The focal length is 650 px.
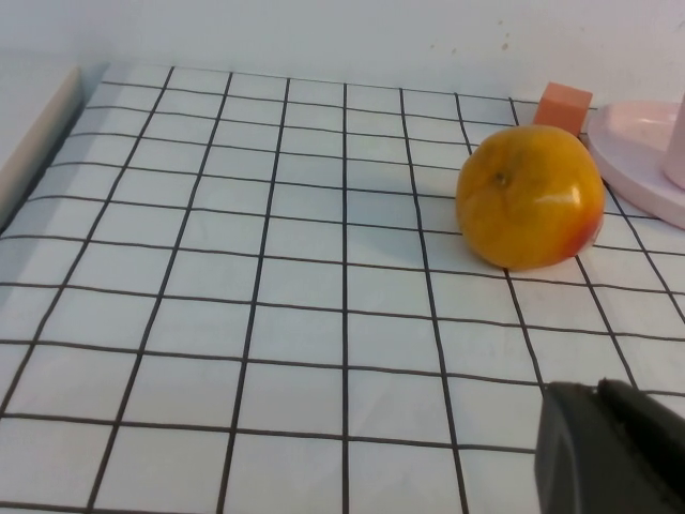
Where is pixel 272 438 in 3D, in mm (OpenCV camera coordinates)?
(-33, 79, 294)

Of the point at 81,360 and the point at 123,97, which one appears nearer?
the point at 81,360

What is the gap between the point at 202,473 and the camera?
277 mm

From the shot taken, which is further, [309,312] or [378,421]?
[309,312]

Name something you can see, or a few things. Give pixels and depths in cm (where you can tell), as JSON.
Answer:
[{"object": "cup", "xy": [676, 149]}, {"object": "plate", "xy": [632, 160], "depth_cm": 53.7}]

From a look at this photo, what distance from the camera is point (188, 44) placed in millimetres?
572

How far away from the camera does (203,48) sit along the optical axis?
0.575m

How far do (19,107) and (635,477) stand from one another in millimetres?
515

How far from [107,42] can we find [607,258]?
0.444 m

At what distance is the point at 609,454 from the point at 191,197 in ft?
1.237

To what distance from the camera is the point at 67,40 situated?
22.29 inches

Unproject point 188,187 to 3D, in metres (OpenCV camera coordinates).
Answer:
(-0.105, -0.051, 0.439)

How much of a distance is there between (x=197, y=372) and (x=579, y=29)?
0.459 m

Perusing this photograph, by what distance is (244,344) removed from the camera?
1.100 feet

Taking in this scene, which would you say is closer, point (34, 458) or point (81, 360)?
point (34, 458)

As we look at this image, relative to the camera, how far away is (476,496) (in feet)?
0.931

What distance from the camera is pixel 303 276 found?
0.381 metres

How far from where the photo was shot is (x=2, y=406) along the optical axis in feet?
0.954
